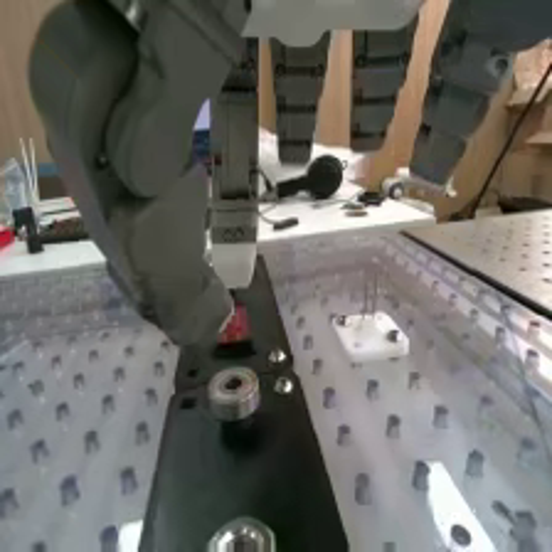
Using a camera-centered coordinate system with x right, y down, z forward, where is the round metal bearing, in centimetres?
(-1.9, 3.9, 14.7)
Roughly where is the black strip relative to the camera, in centimetres? Use x right, y down, z forward for the axes and give x, y, z.
(0.4, 5.9, 13.2)
